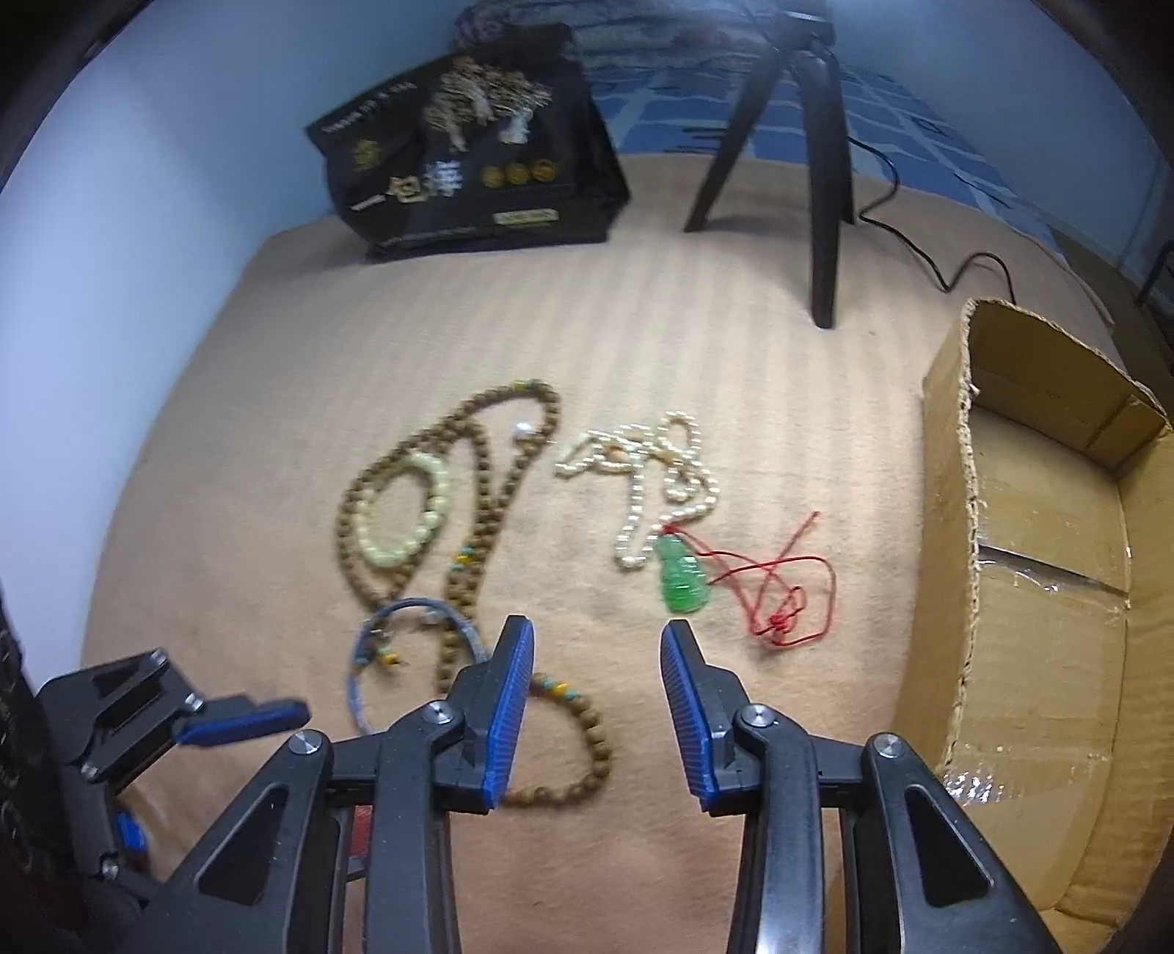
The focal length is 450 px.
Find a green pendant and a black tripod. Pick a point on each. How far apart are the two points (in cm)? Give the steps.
Green pendant: at (682, 581), depth ≈ 16.5 cm
Black tripod: at (833, 190), depth ≈ 16.0 cm
Offset across the image ≈ 20.8 cm
Depth offset = 16.5 - 16.0 = 0.5 cm
Straight-line distance = √(offset across the image² + depth offset²) = √(20.8² + 0.5²) = 20.8 cm
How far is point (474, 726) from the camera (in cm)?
7.5
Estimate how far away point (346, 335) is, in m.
0.28
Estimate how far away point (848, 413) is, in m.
0.18
